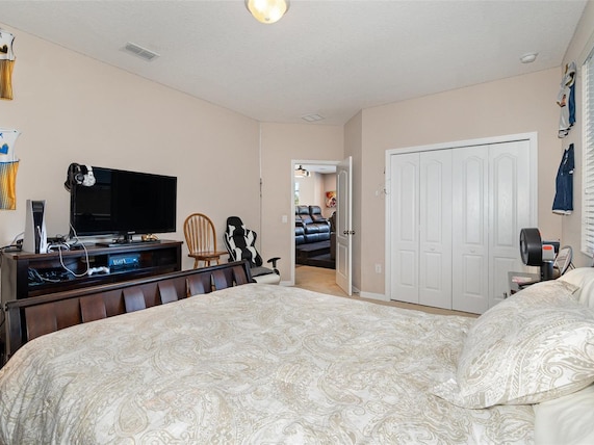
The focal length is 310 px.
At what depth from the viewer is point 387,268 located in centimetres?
445

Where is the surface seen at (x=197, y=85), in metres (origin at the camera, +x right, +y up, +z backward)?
(-1.20, 1.64, -3.70)

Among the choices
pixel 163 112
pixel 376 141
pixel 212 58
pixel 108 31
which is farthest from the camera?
pixel 376 141

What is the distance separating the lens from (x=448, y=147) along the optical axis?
3992mm

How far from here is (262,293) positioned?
1973mm

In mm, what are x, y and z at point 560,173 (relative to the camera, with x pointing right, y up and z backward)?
(2275, 430, -2805)

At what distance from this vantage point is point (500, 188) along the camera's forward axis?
12.3 ft

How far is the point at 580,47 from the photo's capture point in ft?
8.25

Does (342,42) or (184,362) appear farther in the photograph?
(342,42)

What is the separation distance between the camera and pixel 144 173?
335 centimetres

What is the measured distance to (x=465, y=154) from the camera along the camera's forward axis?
3914mm

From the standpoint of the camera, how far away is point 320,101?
4238 millimetres

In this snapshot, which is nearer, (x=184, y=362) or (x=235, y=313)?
(x=184, y=362)

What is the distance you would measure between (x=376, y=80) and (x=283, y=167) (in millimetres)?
2083

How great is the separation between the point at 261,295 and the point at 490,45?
119 inches

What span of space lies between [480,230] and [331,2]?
304 cm

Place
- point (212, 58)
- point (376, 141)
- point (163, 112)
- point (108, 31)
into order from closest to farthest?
point (108, 31) → point (212, 58) → point (163, 112) → point (376, 141)

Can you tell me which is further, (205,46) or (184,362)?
(205,46)

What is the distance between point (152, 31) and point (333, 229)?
18.7ft

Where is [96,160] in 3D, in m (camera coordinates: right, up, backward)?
(-2.00, 0.62, -3.04)

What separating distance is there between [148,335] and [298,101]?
3.68m

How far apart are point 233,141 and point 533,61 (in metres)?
3.63

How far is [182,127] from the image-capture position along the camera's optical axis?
3.90m
